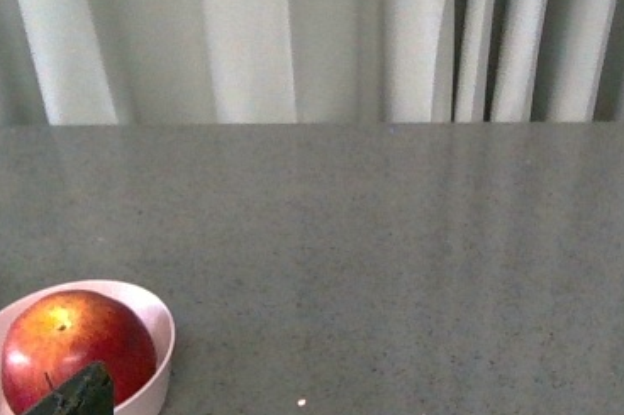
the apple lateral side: Left
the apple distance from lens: 340 millimetres
